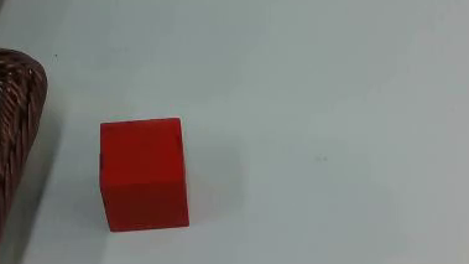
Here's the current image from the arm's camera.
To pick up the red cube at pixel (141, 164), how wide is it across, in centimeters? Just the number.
4.8
